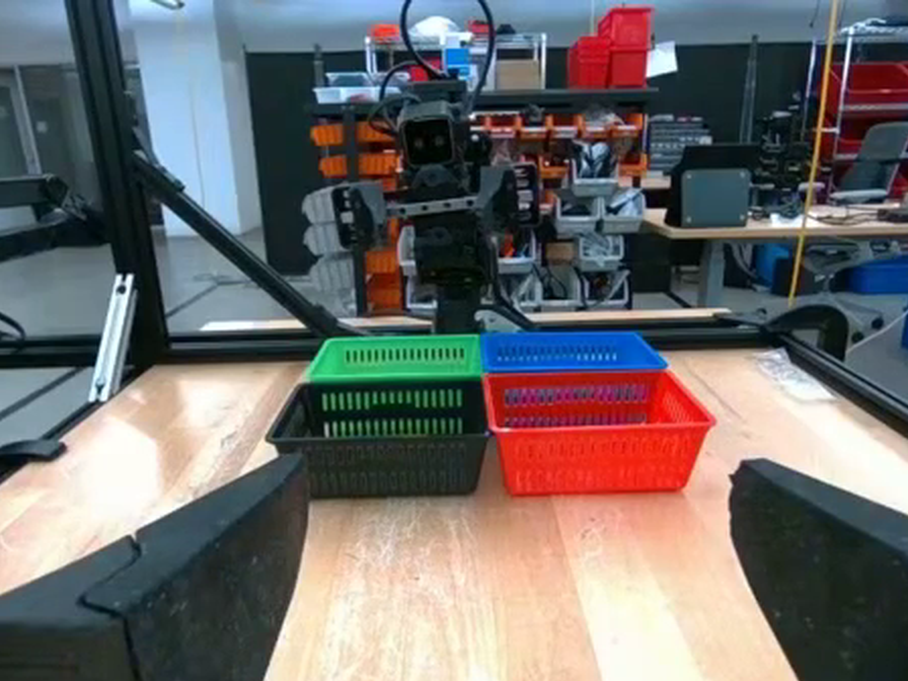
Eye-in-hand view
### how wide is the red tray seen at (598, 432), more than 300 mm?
No.

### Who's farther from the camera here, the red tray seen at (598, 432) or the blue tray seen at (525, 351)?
The farther one is the blue tray.

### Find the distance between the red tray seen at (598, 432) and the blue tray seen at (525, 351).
roughly 18.8 cm

